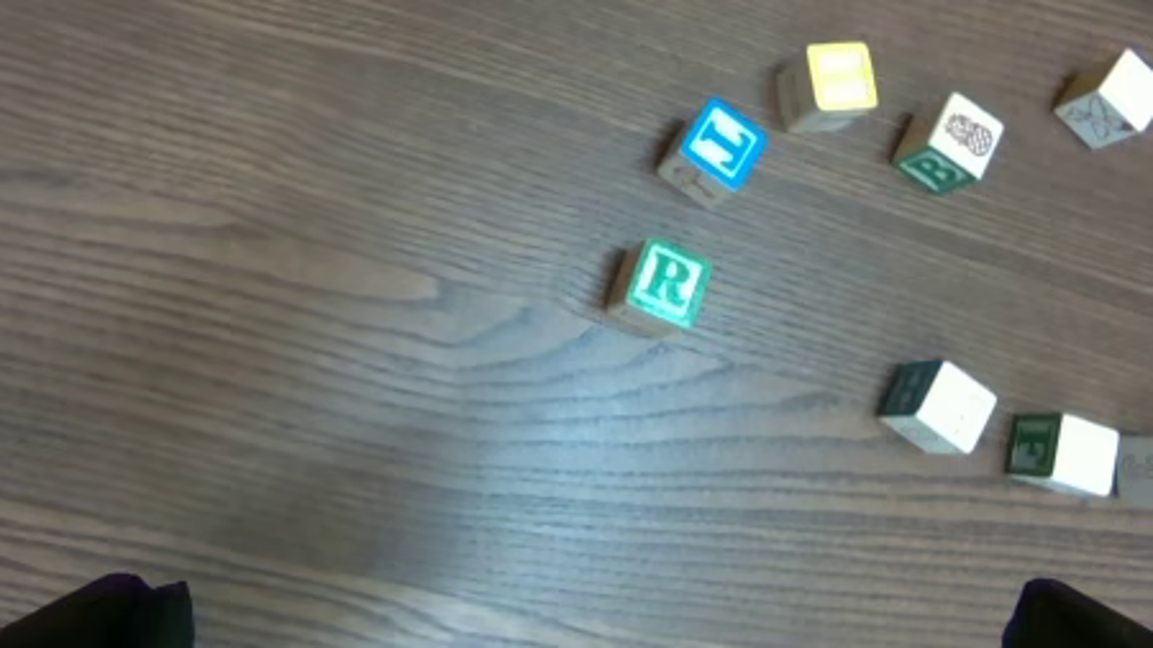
Operator: i need the depth for the wooden cube at pixel (1113, 98)
Report lengths in centimetres.
Robot: 39.5 centimeters
Operator: What distance separates the wooden cube at pixel (1113, 98) from the blue-lettered cube at pixel (708, 162) (centimetres)?
Robot: 21.4 centimeters
Operator: Could you tell me the width of the blue-lettered cube at pixel (708, 162) (centimetres)?
Robot: 3.3 centimeters
Operator: What's the distance to the yellow cube at pixel (823, 83) from the camera position (centimetres)?
Robot: 36.0 centimeters
